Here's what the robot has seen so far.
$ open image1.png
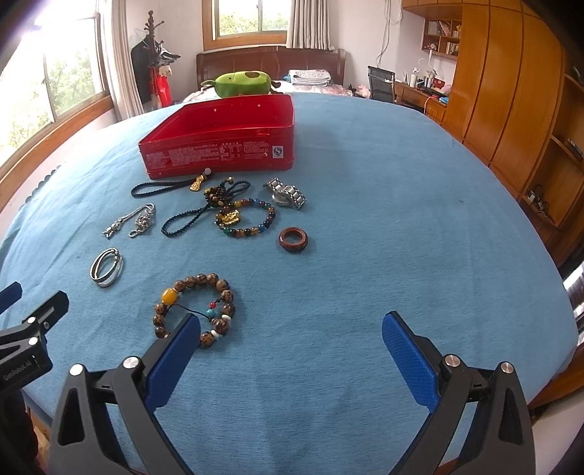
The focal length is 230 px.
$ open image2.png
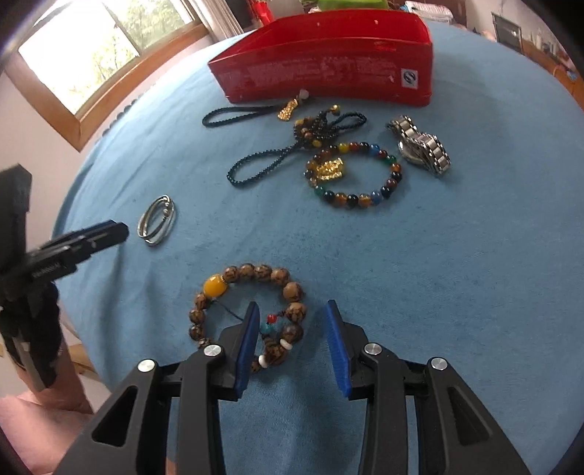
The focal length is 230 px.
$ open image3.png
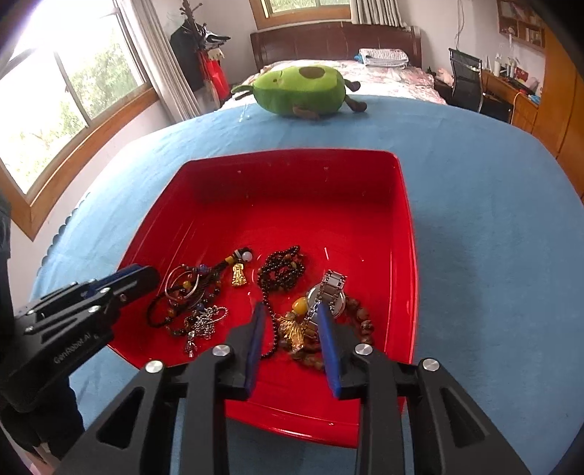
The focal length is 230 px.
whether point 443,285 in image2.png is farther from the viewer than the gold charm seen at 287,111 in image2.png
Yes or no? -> no
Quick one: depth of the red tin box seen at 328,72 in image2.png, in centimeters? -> roughly 17.5 cm
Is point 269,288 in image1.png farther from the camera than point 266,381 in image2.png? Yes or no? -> yes
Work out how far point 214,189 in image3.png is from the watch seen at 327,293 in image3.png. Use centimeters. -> roughly 20.1 cm
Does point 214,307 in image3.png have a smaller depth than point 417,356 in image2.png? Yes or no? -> no
